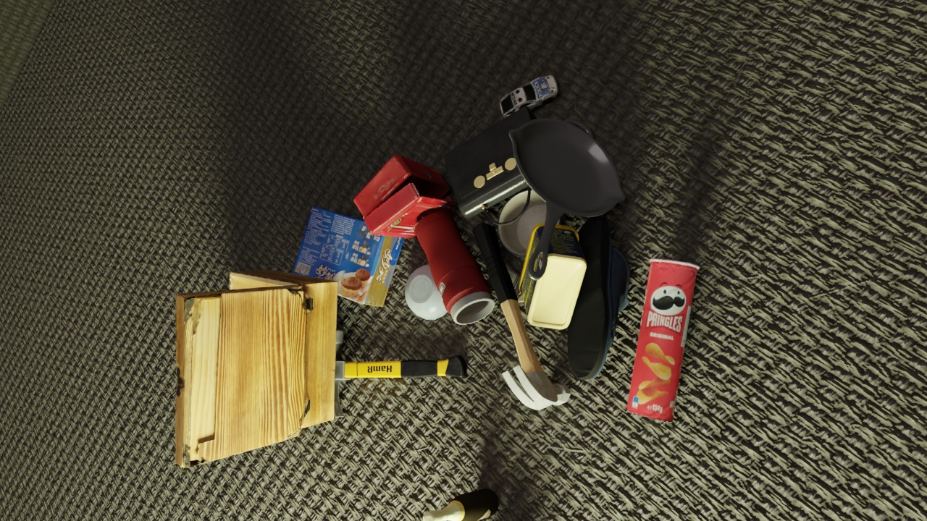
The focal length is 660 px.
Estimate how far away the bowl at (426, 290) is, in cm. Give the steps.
Opposite edges: (414, 270), (435, 320)
Actual size ≈ 10.0 cm
Size in the image = √((435 - 414)² + (320 - 270)²) = 54 px
Distance from the camera = focal length · actual size / size in the image = 660 · 10.0 / 54 = 122.2 cm
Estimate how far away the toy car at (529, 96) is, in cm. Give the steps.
Opposite edges: (500, 111), (557, 82)
Actual size ≈ 11.4 cm
Size in the image = √((557 - 500)² + (111 - 82)²) = 64 px
Distance from the camera = focal length · actual size / size in the image = 660 · 11.4 / 64 = 117.6 cm
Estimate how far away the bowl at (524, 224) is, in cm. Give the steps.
Opposite edges: (536, 192), (504, 246)
Actual size ≈ 10.8 cm
Size in the image = √((536 - 504)² + (246 - 192)²) = 63 px
Distance from the camera = focal length · actual size / size in the image = 660 · 10.8 / 63 = 113.1 cm
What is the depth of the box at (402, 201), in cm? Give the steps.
Opposite edges: (371, 232), (434, 169)
Actual size ≈ 16.3 cm
Size in the image = √((434 - 371)² + (232 - 169)²) = 89 px
Distance from the camera = focal length · actual size / size in the image = 660 · 16.3 / 89 = 120.9 cm
